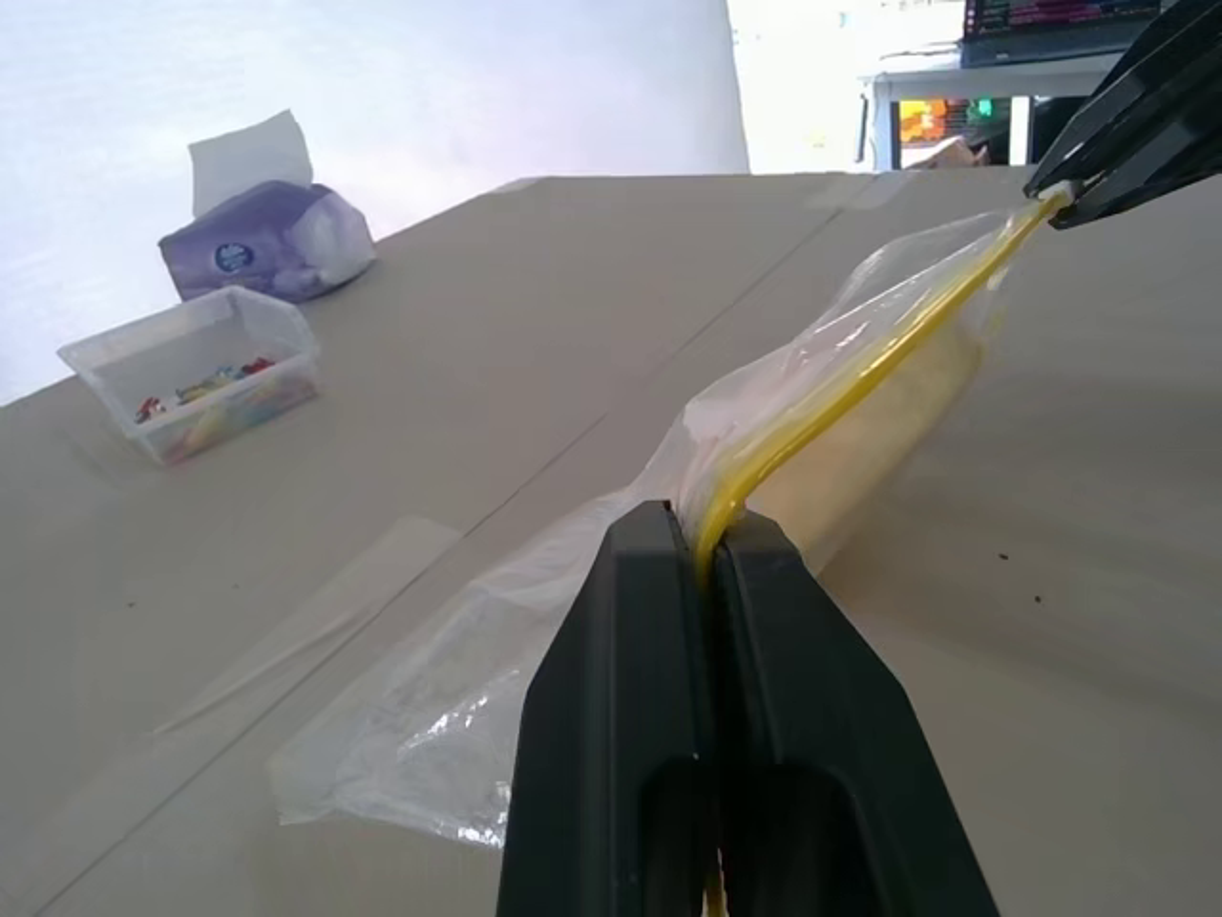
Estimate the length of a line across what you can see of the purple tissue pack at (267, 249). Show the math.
Real span ≈ 16.7 cm
Endpoints: (178, 291), (356, 208)
Span in pixels = √((356 − 178)² + (291 − 208)²) = 196 px
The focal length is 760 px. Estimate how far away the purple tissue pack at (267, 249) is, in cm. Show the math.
Depth = focal length × real span ÷ span in pixels = 760 × 16.7 ÷ 196 = 64.8 cm
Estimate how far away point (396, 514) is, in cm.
32.7
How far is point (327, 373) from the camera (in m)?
0.487
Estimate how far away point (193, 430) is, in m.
0.432
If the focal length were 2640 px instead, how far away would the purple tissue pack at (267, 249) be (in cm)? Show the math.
Depth = focal length × real span ÷ span in pixels = 2640 × 16.7 ÷ 196 = 224.9 cm
